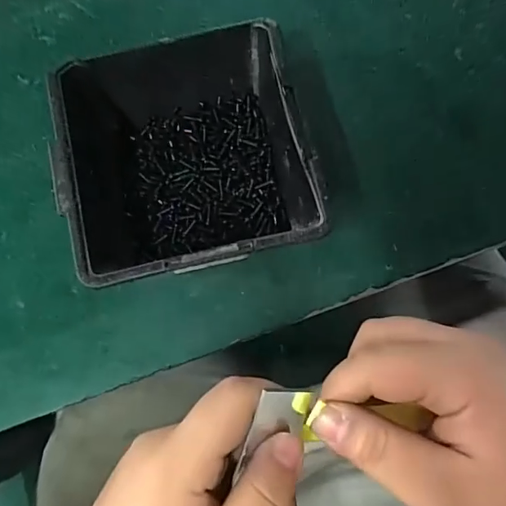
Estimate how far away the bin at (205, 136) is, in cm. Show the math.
Edge pixels: (52, 189), (305, 133)
Real size ≈ 13.9 cm
Size in pixels = √((305 - 52)² + (189 - 133)²) = 259 px
Focal length ≈ 470 px
Depth = focal length × real size / size in pixels = 470 × 13.9 / 259 = 25.2 cm
